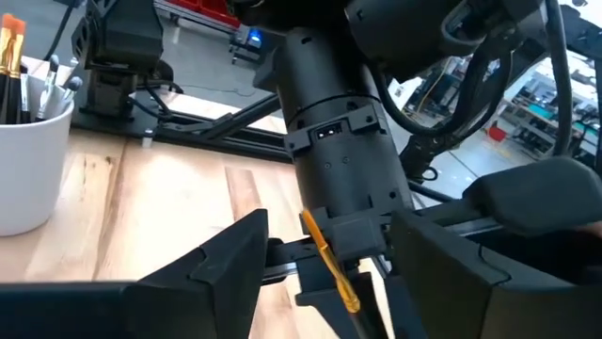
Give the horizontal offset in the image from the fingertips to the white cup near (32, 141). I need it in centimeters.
Left: 20.8 centimeters.
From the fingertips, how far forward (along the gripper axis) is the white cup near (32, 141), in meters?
Approx. 0.117 meters.
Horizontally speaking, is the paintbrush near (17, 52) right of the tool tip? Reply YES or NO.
NO.
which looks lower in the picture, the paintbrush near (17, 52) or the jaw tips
The jaw tips.
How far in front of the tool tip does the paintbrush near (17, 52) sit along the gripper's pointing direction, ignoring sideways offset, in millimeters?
Approx. 160 millimeters.
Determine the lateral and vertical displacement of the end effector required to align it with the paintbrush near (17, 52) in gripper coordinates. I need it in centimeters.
Left: 23.7 centimeters / up: 6.3 centimeters.
